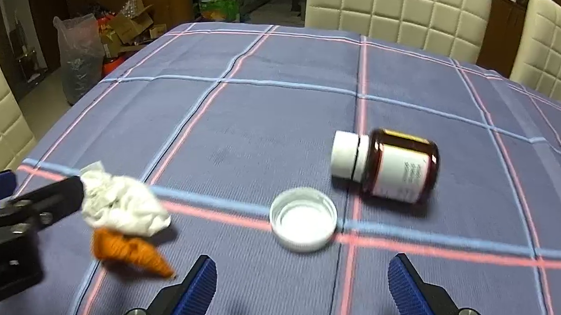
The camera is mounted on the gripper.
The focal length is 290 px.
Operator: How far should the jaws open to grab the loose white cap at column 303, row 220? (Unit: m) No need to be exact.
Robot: 0.04 meters
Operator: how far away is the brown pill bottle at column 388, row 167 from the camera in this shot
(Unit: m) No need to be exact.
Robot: 0.16 meters
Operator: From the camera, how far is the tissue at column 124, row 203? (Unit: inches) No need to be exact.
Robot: 6 inches
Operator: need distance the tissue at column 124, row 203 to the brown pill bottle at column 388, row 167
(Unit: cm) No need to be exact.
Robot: 16 centimeters
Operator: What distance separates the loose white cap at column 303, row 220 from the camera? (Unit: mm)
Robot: 169 millimeters
